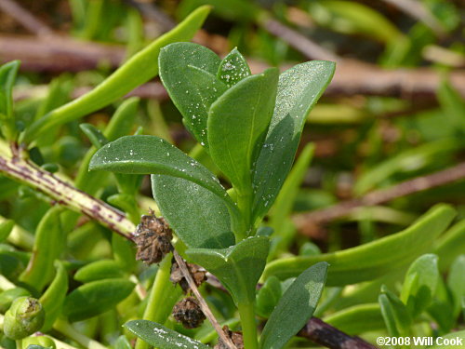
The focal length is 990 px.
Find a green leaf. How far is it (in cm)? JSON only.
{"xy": [372, 253], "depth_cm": 17.7}
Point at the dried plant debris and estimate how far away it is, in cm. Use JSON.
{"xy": [152, 238], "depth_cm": 14.9}
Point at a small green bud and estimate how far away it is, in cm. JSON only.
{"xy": [23, 317], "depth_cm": 15.0}
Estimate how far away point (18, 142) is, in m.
0.176
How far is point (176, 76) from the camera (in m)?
0.137
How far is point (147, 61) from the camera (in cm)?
16.9
